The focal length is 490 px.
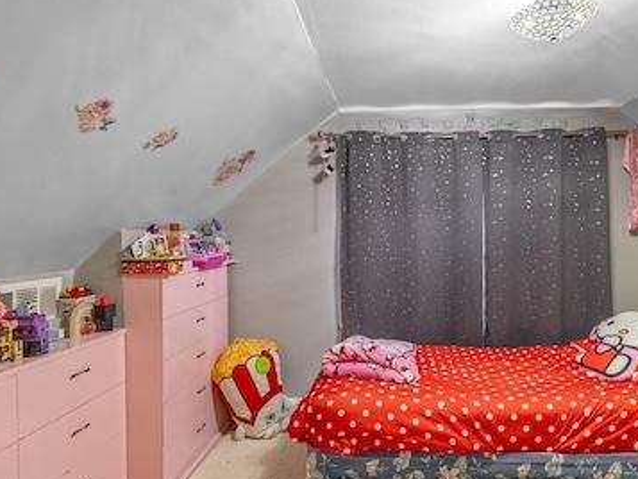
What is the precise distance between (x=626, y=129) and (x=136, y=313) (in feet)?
11.6

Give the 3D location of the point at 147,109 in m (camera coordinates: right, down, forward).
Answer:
(-0.71, -0.55, 2.19)

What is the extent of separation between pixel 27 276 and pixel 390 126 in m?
2.53

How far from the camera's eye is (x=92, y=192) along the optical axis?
242cm

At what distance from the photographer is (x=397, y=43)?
2447 millimetres

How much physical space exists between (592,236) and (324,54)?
7.71 feet

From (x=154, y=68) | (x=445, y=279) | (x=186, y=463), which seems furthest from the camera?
(x=445, y=279)

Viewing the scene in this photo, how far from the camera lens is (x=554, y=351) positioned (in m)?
3.12

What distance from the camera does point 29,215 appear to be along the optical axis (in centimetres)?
222

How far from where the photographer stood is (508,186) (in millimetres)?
3528

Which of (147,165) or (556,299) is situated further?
(556,299)

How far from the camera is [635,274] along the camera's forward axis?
3.47 m

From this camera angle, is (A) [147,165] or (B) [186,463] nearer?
(A) [147,165]

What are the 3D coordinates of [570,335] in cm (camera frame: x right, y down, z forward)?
(187, 71, 345)

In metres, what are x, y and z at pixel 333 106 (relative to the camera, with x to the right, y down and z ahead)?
(0.12, -0.97, 3.62)

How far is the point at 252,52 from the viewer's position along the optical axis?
2303 mm

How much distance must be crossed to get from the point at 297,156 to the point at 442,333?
176 centimetres

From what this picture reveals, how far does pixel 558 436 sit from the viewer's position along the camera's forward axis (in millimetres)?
2195

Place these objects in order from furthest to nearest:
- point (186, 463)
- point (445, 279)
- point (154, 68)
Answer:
point (445, 279), point (186, 463), point (154, 68)

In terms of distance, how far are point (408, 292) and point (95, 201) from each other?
2.17 metres

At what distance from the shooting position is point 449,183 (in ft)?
11.9

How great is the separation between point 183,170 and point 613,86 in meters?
2.74

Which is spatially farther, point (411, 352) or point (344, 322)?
point (344, 322)
